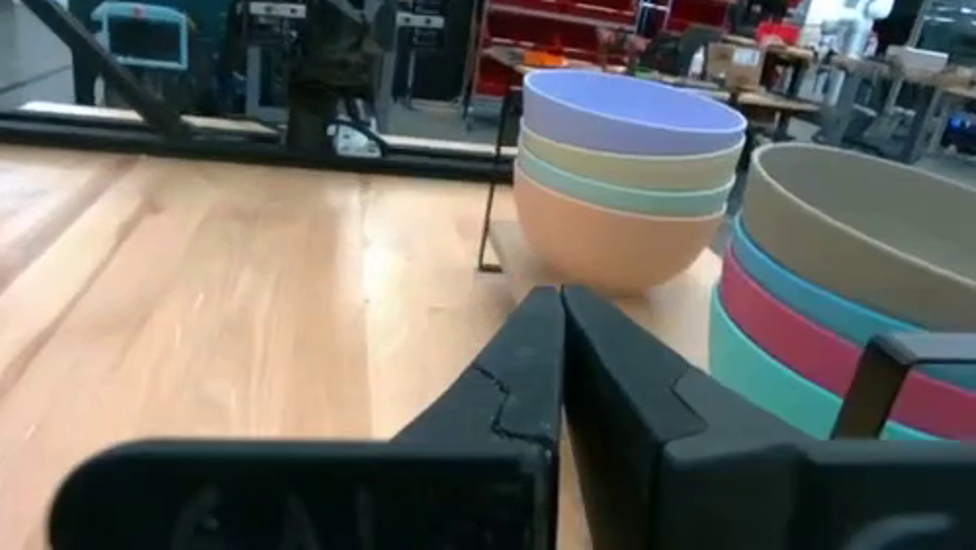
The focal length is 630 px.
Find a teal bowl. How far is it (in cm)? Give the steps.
Location: (662, 204)
Endpoints: (525, 174), (724, 199)
Span in pixels = √((724 - 525)² + (199 - 174)²) = 201 px
Real span ≈ 12.5 cm
Distance from the camera = focal length × real span / span in pixels = 630 × 12.5 / 201 = 39.2 cm
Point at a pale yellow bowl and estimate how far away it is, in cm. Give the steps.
Location: (701, 171)
Endpoints: (532, 153), (734, 168)
Span in pixels = √((734 - 532)² + (168 - 153)²) = 203 px
Real span ≈ 12.5 cm
Distance from the camera = focal length × real span / span in pixels = 630 × 12.5 / 203 = 38.8 cm
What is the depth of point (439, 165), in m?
0.782
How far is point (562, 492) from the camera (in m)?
0.319
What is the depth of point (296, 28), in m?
0.561
